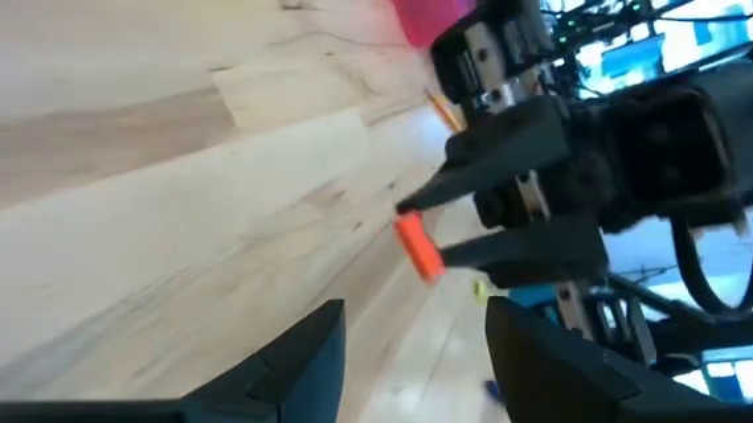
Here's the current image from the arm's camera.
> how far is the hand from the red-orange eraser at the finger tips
Around 0.027 m.
